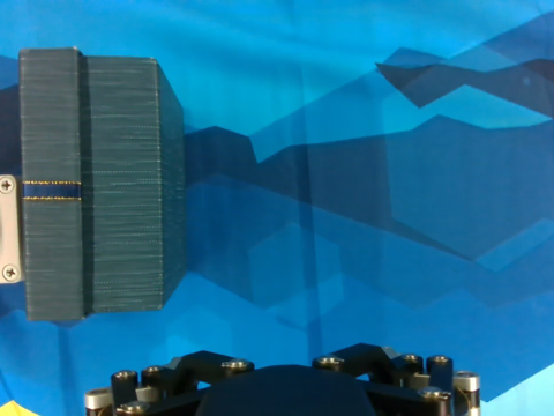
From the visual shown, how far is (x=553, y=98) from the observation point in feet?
1.43

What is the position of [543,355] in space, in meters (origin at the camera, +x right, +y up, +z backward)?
(0.226, -0.125, -0.437)

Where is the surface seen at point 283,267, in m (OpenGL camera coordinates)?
(0.005, -0.050, -0.438)

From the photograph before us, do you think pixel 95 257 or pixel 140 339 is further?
pixel 140 339

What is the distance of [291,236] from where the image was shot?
438 mm

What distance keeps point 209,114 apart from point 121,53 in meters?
0.09

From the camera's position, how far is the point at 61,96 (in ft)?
0.95

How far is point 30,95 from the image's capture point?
0.29 m

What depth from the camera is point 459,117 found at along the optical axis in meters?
0.44

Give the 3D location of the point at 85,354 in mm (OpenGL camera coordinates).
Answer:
(-159, -121, -437)

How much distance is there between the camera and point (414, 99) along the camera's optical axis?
0.44 m

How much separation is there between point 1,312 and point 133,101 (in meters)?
0.25

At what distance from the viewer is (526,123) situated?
43.7 cm

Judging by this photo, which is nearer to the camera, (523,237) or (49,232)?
(49,232)

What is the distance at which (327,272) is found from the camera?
1.438 ft

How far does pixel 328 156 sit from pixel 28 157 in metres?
0.23

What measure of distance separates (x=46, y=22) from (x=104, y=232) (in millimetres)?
238

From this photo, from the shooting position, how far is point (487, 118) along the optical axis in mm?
438

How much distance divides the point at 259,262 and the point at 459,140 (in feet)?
0.65

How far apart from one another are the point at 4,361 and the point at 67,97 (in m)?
0.26
